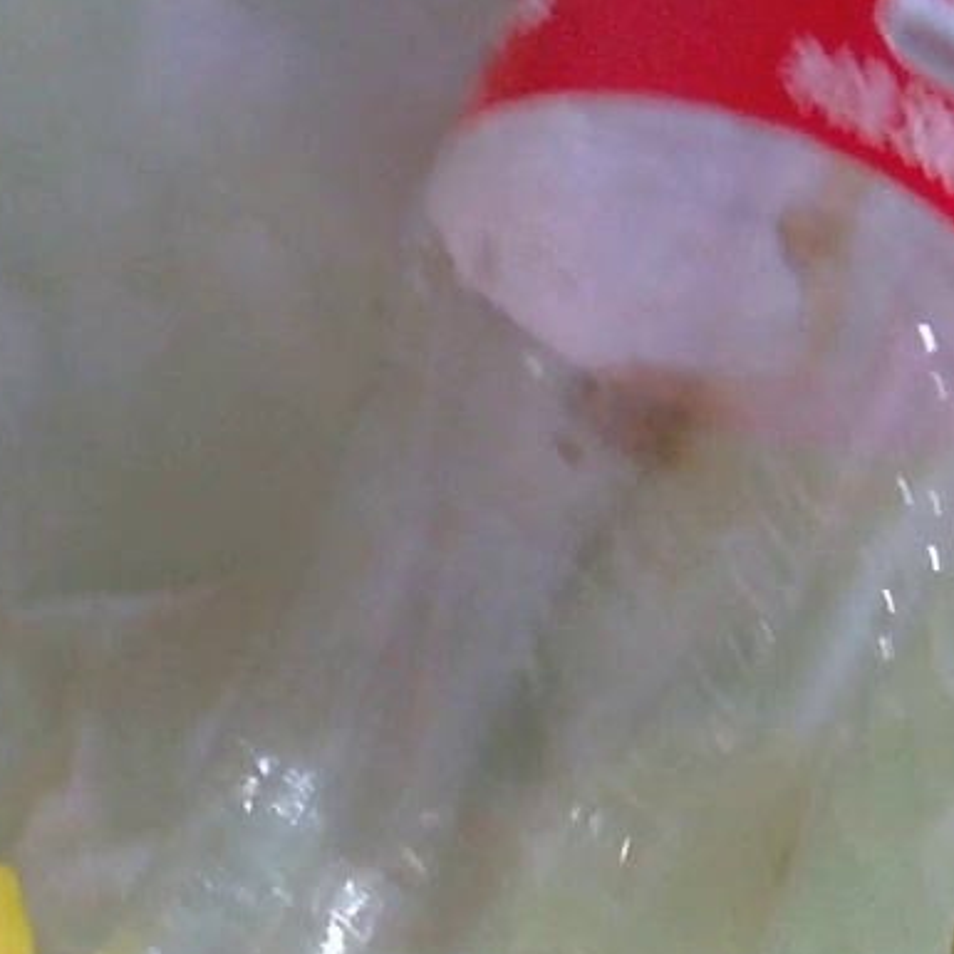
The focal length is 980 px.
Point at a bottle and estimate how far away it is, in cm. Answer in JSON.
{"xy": [568, 700], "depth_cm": 12.0}
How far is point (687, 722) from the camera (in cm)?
12.5
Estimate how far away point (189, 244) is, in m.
0.120
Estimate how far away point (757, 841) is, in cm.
13.0
